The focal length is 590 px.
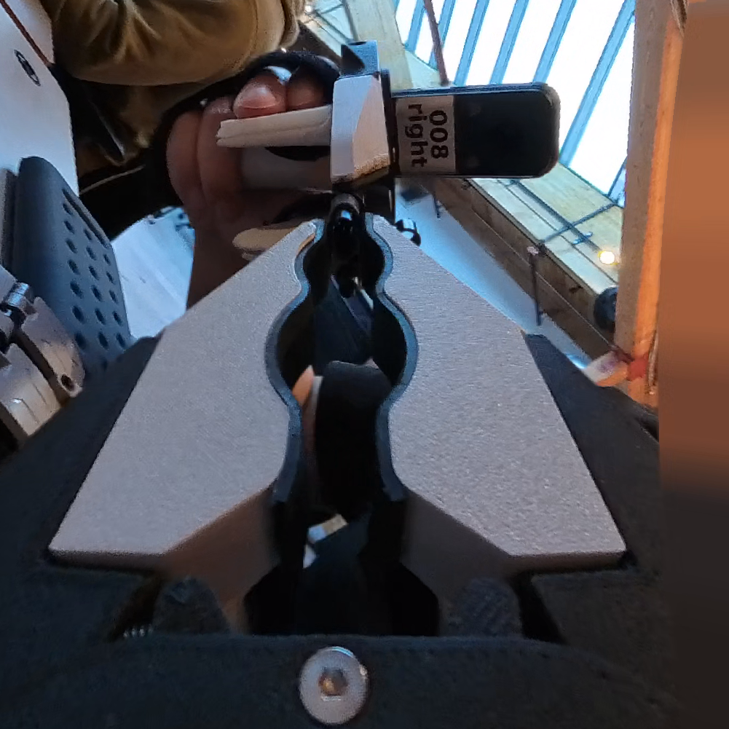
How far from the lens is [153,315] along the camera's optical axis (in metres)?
3.22

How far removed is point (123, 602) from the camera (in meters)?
0.06

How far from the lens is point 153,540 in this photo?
6.9 centimetres

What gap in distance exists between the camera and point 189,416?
0.270ft

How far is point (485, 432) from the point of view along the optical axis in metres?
0.08

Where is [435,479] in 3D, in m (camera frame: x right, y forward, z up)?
(0.009, 0.075, -0.013)

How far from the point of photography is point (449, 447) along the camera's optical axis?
0.259 ft

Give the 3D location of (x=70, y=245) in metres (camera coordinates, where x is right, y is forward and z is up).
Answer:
(-0.175, 0.338, 0.073)

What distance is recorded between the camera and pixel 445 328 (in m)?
0.10

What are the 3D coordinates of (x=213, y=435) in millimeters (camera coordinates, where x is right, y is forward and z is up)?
(-20, 80, -9)

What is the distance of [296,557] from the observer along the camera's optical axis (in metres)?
0.39

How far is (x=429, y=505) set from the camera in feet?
0.24
